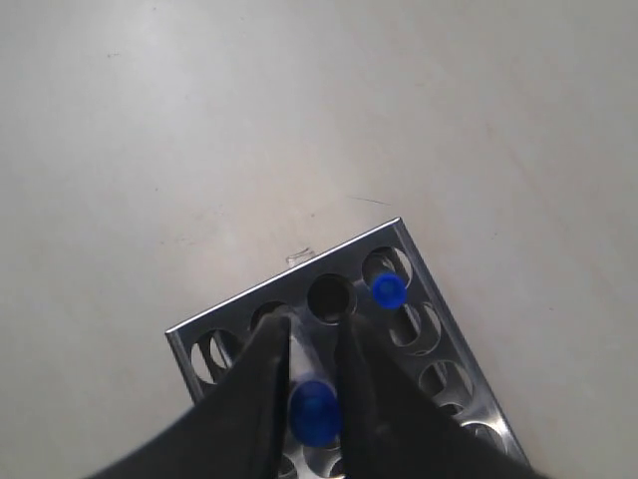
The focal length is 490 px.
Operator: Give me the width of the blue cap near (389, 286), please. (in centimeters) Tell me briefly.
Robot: The blue cap near (389, 286) measures 1.2 cm across.
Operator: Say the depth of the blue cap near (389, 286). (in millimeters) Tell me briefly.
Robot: The camera is separated from the blue cap near (389, 286) by 171 mm.
